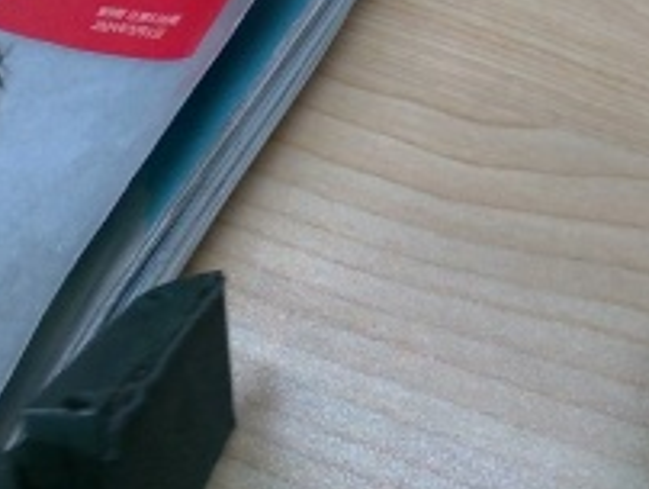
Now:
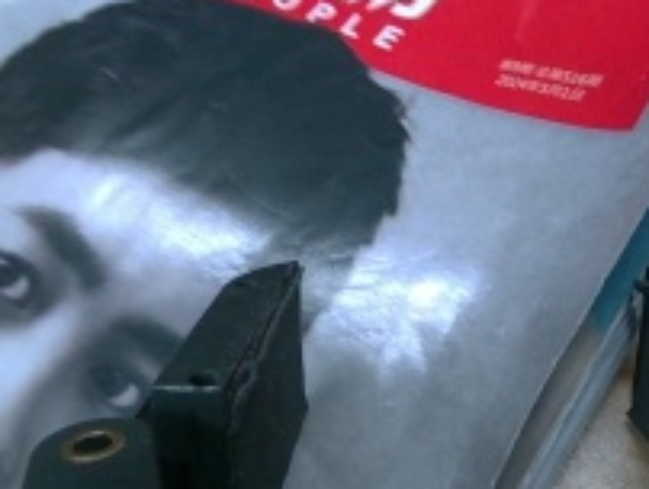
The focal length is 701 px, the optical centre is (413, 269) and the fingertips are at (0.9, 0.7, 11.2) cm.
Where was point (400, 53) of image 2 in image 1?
[2, 5]
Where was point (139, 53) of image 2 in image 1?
out of view
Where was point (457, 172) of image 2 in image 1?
[43, 111]
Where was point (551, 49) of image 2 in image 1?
out of view
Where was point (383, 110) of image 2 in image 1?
out of view
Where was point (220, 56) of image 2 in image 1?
out of view
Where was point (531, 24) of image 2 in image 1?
out of view
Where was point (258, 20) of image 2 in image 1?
out of view
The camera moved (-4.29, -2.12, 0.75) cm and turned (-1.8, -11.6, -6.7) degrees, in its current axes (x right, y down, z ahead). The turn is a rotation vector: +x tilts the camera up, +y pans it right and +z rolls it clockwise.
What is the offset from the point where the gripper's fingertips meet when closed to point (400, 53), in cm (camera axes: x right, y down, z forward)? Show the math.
Match in image 1: (2, 5)
Lens distortion: small
With the camera's turn undone = (2, 5) rotated by (1.8, 11.6, 6.7) degrees = (202, -32)
Disparity in x = 202 - 400 = -198 px
Pixels from centre = 202 - 413 = -211 px
Depth = (focal length * move right - pixels from centre * move ahead) / disparity = (701 * (-4.29) - (-211) * 0.75) / (-198) = (-3007.29 - (-158.25)) / (-198) = -2849.04 / (-198) = 14.4 cm
Right of the camera = (x - centre x) * depth / focal length = (400 - 413) * 14.4 / 701 = -0.3 cm
Down from the camera = (y - centre y) * depth / focal length = (53 - 269) * 14.4 / 701 = -4.4 cm
From the fingertips = (right, down, depth) - fingertips = (-0.3, -4.4, 14.4) - (0.9, 0.7, 11.2) = (-1.2, -5.1, 3.2) cm
Between the fingers? no
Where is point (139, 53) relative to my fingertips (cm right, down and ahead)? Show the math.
Match in image 1: out of view, so can't triangulate
Depth ~ 15.6 cm
Right of the camera = (x - centre x) * depth / focal length = (139 - 413) * 15.6 / 701 = -6.1 cm
Down from the camera = (y - centre y) * depth / focal length = (53 - 269) * 15.6 / 701 = -4.8 cm
From the fingertips = (right, down, depth) - fingertips = (-6.1, -4.8, 15.6) - (0.9, 0.7, 11.2) = (-7.0, -5.5, 4.4) cm
Between the fingers? no
